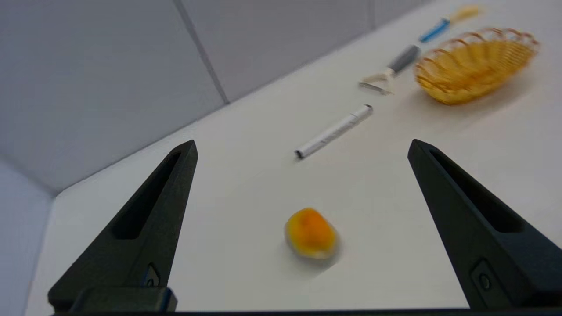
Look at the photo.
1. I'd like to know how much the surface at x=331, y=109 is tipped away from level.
~0°
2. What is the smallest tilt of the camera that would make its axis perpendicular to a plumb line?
~42°
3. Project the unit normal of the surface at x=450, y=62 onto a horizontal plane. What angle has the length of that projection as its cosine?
~42°
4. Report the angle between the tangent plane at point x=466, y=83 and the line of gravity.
~85°
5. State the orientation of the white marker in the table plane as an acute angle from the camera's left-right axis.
~31°
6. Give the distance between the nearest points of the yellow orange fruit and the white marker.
~130 millimetres
